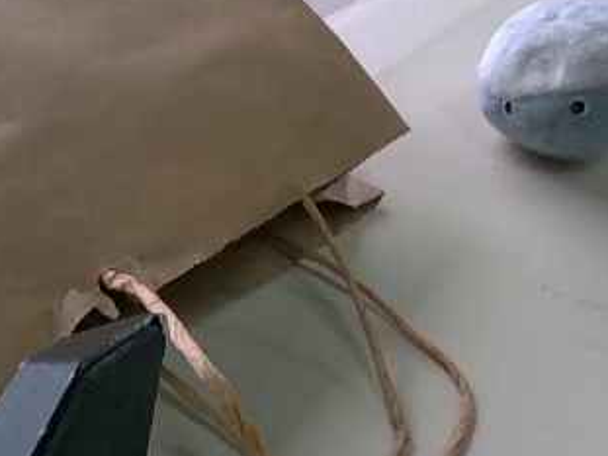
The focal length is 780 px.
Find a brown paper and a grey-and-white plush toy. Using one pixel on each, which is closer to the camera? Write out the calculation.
Brown paper: pixel (10, 89), depth: about 22.5 cm
Grey-and-white plush toy: pixel (571, 73), depth: about 31.5 cm
Compare the depths: 22.5 < 31.5
Closer: brown paper
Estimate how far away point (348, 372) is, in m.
0.267
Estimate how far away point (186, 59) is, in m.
0.258
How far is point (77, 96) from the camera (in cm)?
23.4
